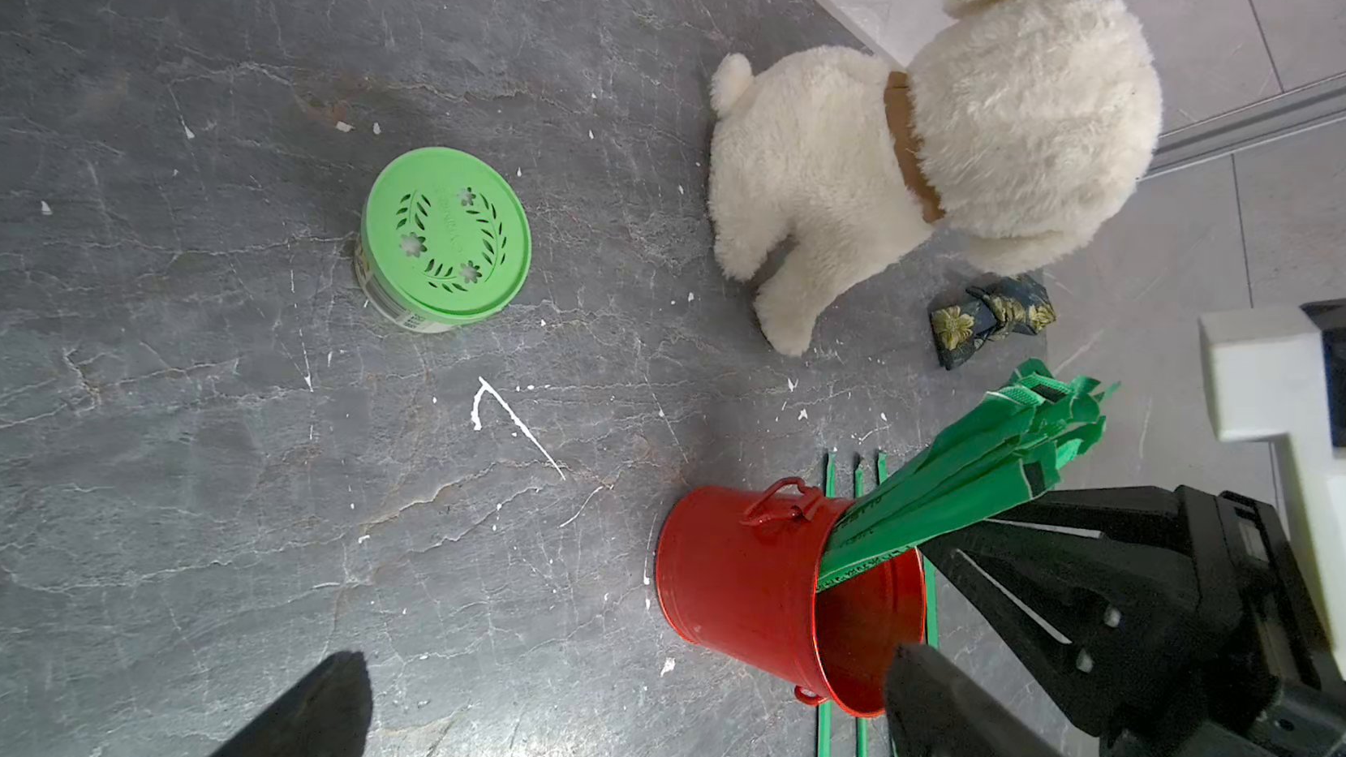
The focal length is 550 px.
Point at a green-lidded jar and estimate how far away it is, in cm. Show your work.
Location: (445, 228)
Opposite edges: (430, 331), (461, 152)
Size in pixels = √((461 - 430)² + (331 - 152)²) = 182 px
True size ≈ 7.1 cm
Depth = focal length · true size / size in pixels = 550 · 7.1 / 182 = 21.5 cm
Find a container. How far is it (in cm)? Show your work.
Location: (742, 543)
Opposite edges: (749, 663), (837, 499)
Size in pixels = √((837 - 749)² + (663 - 499)²) = 186 px
True size ≈ 8.9 cm
Depth = focal length · true size / size in pixels = 550 · 8.9 / 186 = 26.3 cm
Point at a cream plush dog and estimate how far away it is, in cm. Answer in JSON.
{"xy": [1008, 140], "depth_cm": 26.9}
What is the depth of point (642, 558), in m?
0.321
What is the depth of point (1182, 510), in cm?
19.5
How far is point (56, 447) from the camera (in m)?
0.188
